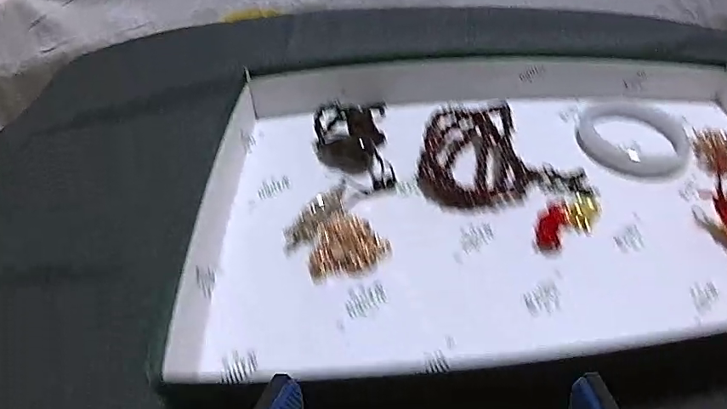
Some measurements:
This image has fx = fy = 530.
Query: Quick one: is the small gold charm located at [344, 247] under 80 millimeters wide?
Result: yes
Query: For this image, determine the depth of the tray.
Result: approximately 213 millimeters
Query: Let me know the depth of the dark cloth located at [65, 252].
Result: approximately 228 millimeters
Query: How long would a straight line from the tray located at [462, 293] to the dark cloth located at [65, 252] be?
Result: approximately 209 millimeters
Query: Along the viewing direction, how far away is the small gold charm located at [344, 247]?
Result: approximately 226 millimeters
